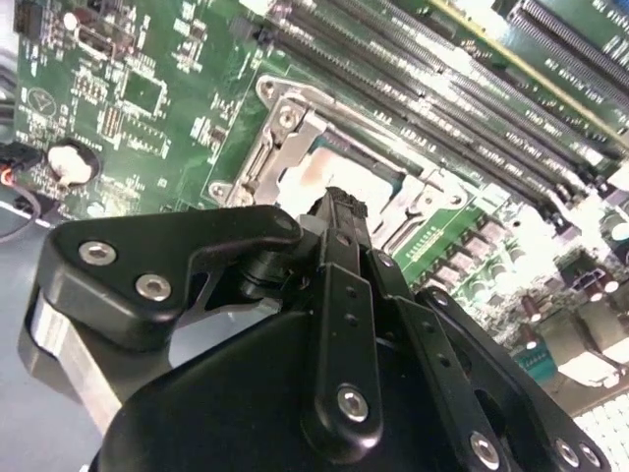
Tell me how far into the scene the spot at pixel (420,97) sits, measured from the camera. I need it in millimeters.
149 millimeters

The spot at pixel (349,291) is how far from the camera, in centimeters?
9.3 centimeters

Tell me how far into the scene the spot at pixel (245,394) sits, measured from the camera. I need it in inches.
2.5 inches

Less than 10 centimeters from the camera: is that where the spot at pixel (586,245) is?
No

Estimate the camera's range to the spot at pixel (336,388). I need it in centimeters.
6.4 centimeters

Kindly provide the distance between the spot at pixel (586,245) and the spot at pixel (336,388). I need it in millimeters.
171 millimeters

